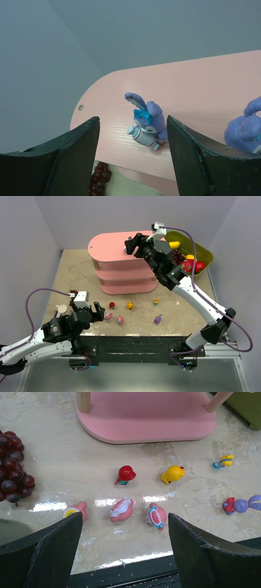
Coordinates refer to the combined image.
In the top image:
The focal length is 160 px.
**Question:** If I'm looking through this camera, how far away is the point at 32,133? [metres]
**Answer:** 0.610

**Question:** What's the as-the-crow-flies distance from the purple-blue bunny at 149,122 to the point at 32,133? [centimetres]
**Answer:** 60.8

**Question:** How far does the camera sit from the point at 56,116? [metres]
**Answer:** 0.682

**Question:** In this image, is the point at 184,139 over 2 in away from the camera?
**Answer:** Yes

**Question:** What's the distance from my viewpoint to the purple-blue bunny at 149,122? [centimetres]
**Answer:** 16.8

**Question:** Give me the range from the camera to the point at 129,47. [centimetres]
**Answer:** 65.1

